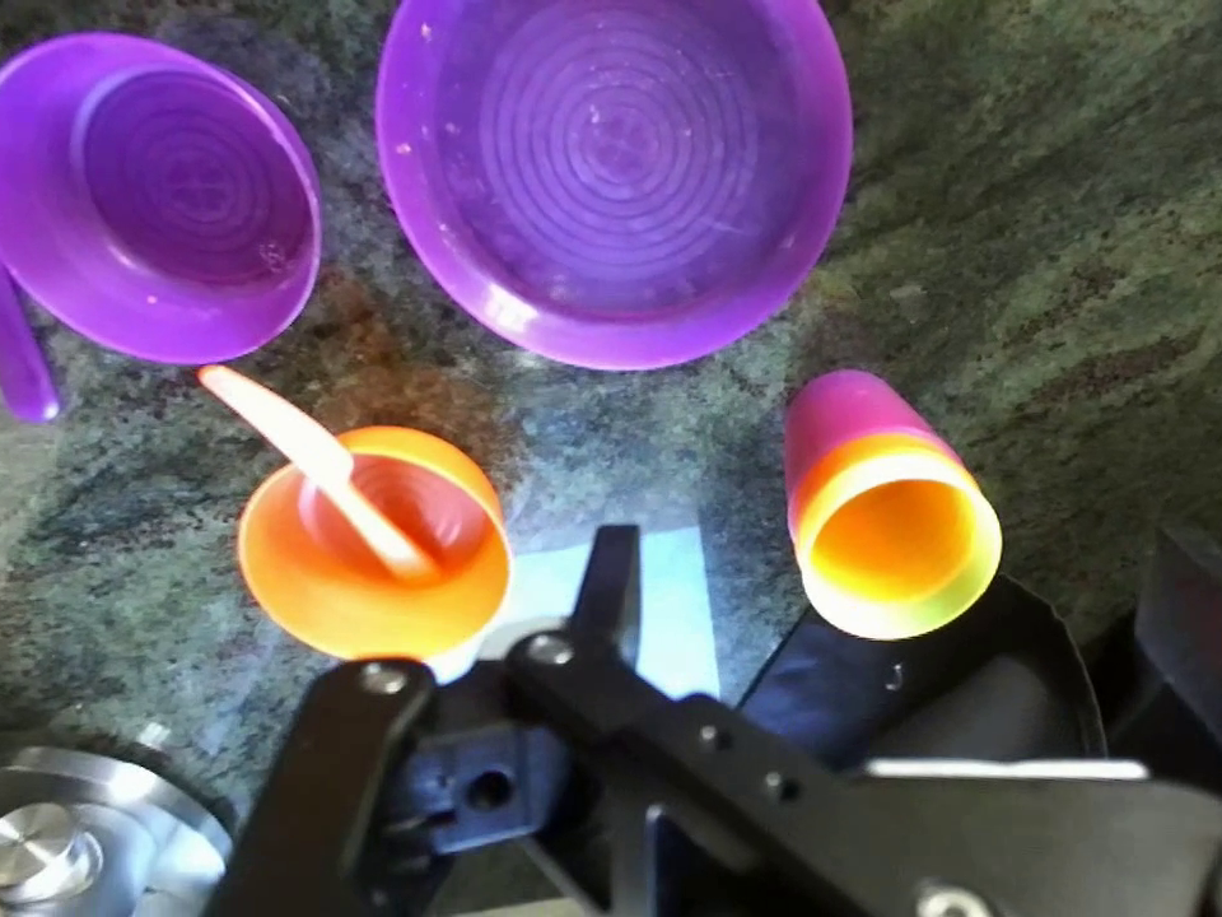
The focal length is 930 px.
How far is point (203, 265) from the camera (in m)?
0.396
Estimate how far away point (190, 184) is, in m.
0.379
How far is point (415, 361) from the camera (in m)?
0.428
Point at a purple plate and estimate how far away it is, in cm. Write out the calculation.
Location: (619, 131)
Edges: (387, 184), (845, 184)
Size in the image = 845 − 387 = 458 px
Actual size ≈ 18.4 cm
Depth = focal length × actual size ÷ size in the image = 930 × 18.4 ÷ 458 = 37.4 cm
